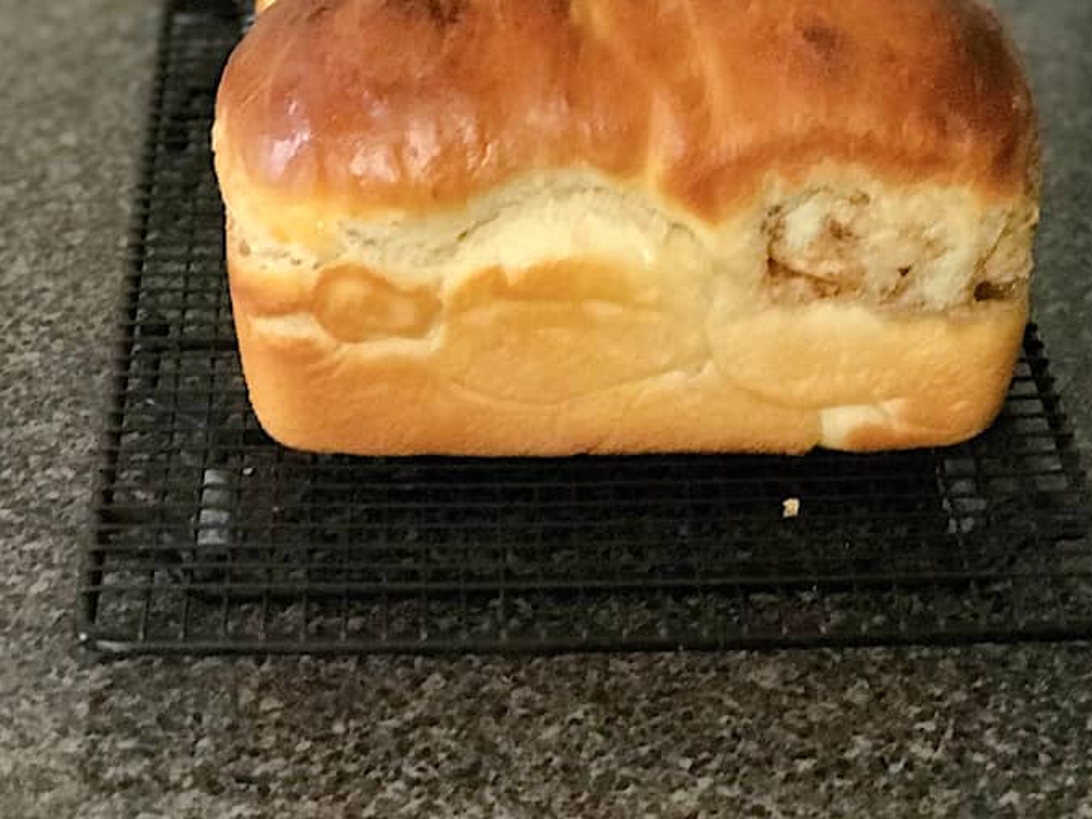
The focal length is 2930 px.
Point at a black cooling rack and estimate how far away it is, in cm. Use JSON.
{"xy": [527, 520], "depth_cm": 75.7}
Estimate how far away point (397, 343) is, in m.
0.753
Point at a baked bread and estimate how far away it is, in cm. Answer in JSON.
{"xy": [626, 194], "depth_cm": 73.8}
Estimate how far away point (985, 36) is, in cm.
75.6
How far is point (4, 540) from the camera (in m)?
0.775
